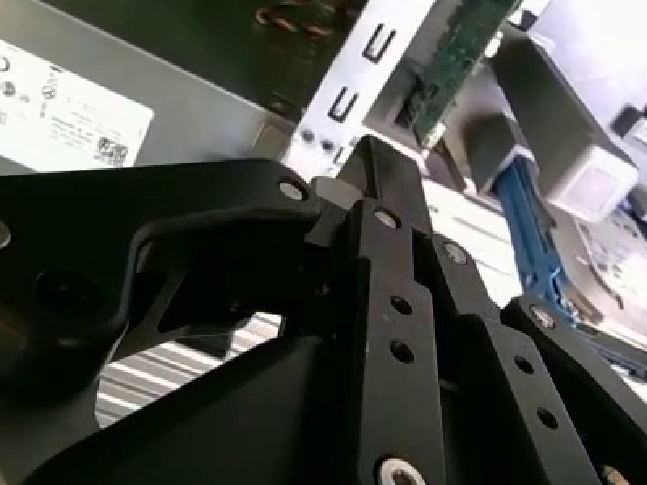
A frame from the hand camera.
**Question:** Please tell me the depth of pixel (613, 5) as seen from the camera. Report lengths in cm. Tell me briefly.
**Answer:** Looks like 32.5 cm.

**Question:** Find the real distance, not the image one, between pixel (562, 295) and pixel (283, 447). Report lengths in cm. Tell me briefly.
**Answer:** Looks like 22.2 cm.

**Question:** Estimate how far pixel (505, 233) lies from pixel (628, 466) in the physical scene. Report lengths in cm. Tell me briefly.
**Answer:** I get 34.1 cm.

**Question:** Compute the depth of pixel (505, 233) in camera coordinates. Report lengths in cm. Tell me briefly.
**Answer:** I'd say 42.4 cm.

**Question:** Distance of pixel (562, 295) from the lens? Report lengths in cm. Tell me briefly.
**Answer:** 26.7 cm.

